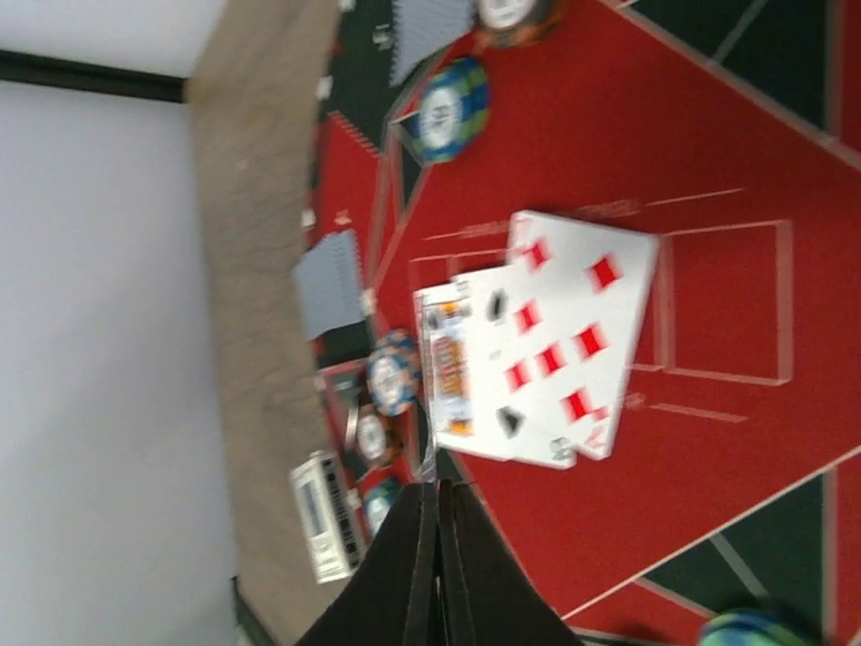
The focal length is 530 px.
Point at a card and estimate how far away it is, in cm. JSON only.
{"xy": [581, 276], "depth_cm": 19.5}
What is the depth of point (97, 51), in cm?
63.1
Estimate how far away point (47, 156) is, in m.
0.662
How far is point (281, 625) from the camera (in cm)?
58.5
